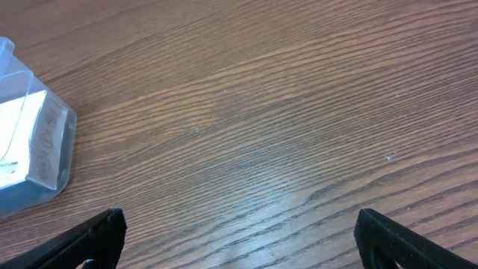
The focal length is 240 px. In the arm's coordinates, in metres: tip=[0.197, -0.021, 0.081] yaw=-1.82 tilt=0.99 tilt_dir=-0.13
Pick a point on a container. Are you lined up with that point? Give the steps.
Container: pixel (37, 116)
Where the gripper would land if lowered straight down: (260, 249)
Offset right in the image ≈ -0.205 m
Offset up in the image ≈ 0.113 m
Image right, in the arm's axes = (cos(yaw), sin(yaw)) = (cos(-1.82), sin(-1.82)) = (-0.247, -0.969)
Image up, in the arm's axes = (-sin(yaw), cos(yaw)) = (0.969, -0.247)
Move = offset right × image right + offset up × image up = -0.205 × (-0.247, -0.969) + 0.113 × (0.969, -0.247) = (0.160, 0.171) m
New position = tip + move = (0.197, -0.021) + (0.160, 0.171) = (0.357, 0.150) m
Length of the move = √(0.160² + 0.171²) = 0.234 m
Lined up (within 0.02 m)? 0.234 ≥ 0.02, so no
